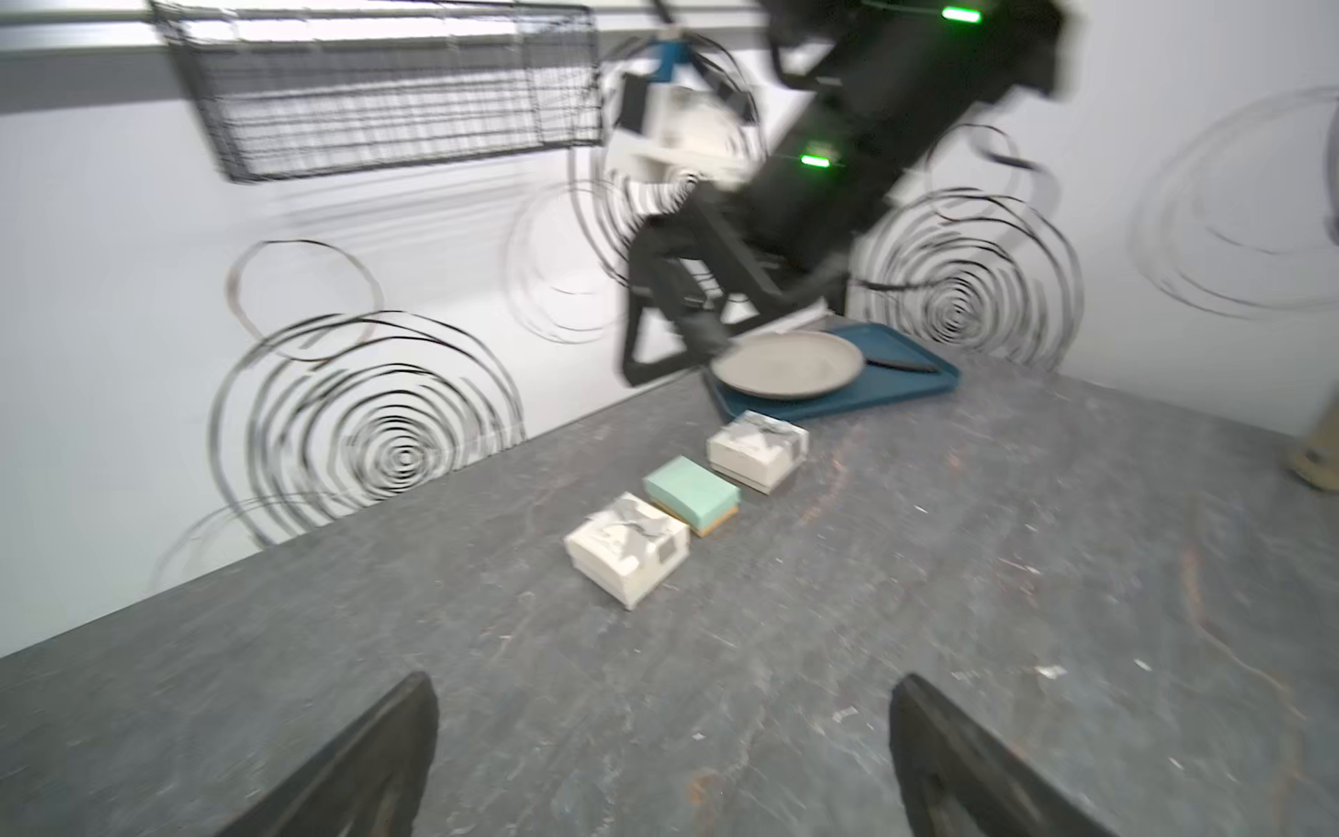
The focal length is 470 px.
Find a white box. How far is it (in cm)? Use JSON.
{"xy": [630, 545], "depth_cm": 37.8}
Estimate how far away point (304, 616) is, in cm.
40.7
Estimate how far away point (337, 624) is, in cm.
39.7
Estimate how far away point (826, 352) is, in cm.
67.2
